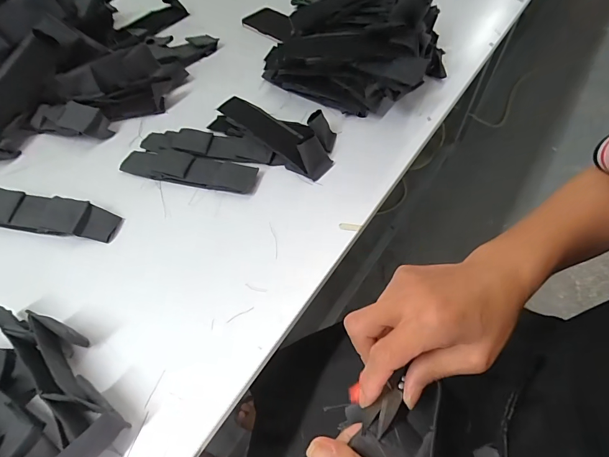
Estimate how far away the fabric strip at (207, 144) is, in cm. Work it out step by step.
Edges: (145, 138), (274, 154)
Actual size ≈ 19.3 cm
Size in pixels = √((274 − 145)² + (154 − 138)²) = 130 px
Focal length ≈ 360 px
Distance from the camera = focal length × actual size ÷ size in pixels = 360 × 19.3 ÷ 130 = 53.4 cm
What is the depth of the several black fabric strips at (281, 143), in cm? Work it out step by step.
Edges: (233, 96), (327, 171)
Actual size ≈ 17.9 cm
Size in pixels = √((327 − 233)² + (171 − 96)²) = 120 px
Distance from the camera = focal length × actual size ÷ size in pixels = 360 × 17.9 ÷ 120 = 53.7 cm
